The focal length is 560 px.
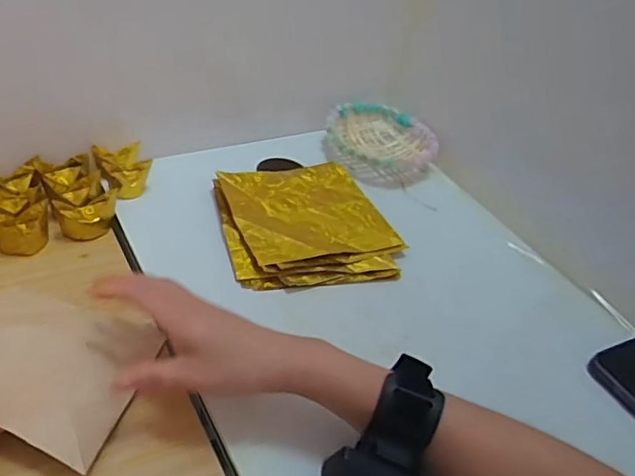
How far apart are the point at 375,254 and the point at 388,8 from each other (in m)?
0.340

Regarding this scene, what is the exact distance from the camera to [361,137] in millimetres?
722

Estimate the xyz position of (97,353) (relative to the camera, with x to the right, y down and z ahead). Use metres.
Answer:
(-0.170, 0.089, 0.404)

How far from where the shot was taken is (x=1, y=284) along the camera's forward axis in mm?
441

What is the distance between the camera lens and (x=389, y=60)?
0.736 m

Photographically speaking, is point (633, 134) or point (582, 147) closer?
point (633, 134)

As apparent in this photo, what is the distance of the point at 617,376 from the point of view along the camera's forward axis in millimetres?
487

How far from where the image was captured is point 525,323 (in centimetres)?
58.0

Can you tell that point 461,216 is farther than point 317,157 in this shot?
No

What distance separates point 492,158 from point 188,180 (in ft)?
0.998

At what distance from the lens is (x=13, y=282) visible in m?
0.443

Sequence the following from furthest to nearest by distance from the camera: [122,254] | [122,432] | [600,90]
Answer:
[122,254]
[600,90]
[122,432]

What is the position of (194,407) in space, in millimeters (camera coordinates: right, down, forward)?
(-91, 124, 396)

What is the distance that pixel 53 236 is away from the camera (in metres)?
0.496

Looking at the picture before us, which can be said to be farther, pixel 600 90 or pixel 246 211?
pixel 246 211

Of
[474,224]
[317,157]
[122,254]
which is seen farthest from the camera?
[317,157]

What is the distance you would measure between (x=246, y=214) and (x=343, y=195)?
0.387 feet

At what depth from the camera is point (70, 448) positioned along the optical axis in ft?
1.095

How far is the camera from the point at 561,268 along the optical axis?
584 mm

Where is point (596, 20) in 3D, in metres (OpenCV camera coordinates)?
(0.166, -0.135, 0.399)

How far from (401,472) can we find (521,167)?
1.013 ft

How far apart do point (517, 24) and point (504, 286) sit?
24.1cm

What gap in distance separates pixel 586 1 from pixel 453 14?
0.204m
